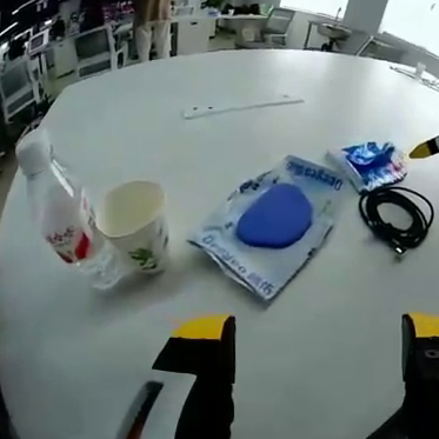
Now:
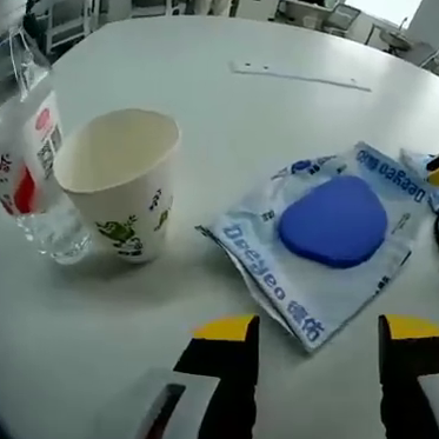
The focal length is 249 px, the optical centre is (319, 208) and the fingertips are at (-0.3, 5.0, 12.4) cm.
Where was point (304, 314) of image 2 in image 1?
[260, 279]
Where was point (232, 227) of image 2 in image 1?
[207, 237]
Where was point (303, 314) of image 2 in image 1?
[259, 280]
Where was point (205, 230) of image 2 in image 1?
[191, 241]
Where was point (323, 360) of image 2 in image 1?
[276, 307]
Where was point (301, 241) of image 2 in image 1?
[253, 237]
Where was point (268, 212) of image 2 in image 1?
[228, 223]
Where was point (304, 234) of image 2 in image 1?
[254, 232]
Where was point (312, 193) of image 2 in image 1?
[256, 203]
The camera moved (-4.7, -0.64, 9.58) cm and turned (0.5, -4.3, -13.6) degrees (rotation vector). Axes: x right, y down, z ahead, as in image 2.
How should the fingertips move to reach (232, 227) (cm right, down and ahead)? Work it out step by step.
Same point in image 1: (207, 237)
Lens distortion: too large to triangulate
Depth ≈ 15.0 cm
Right of the camera ≈ -5.5 cm
Down from the camera ≈ 1.2 cm
From the fingertips = (right, down, depth) − fingertips = (-5.5, 1.2, 15.0) − (-0.3, 5.0, 12.4) = (-5.2, -3.8, 2.6) cm
Between the fingers? no
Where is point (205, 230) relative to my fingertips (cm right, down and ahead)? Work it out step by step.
Same point in image 1: (191, 241)
Lens distortion: noticeable, but triangulation still works here
Without the rotation = (191, 241) rotated by (-0.5, 4.3, 13.6) degrees = (209, 214)
Shift in y = 214 − 230 = -16 px
Pixels from centre = 214 − 208 = 6 px
Depth = (focal length × move down − pixels from centre × move ahead) ÷ shift = (249 × (-0.64) − 6 × 9.58) ÷ (-16) = (-159.36 − 57.48) ÷ (-16) = -216.84 ÷ (-16) = 13.6 cm
Right of the camera ≈ -6.7 cm
Down from the camera ≈ 1.2 cm
From the fingertips = (right, down, depth) − fingertips = (-6.7, 1.2, 13.6) − (-0.3, 5.0, 12.4) = (-6.4, -3.8, 1.2) cm
Between the fingers? no
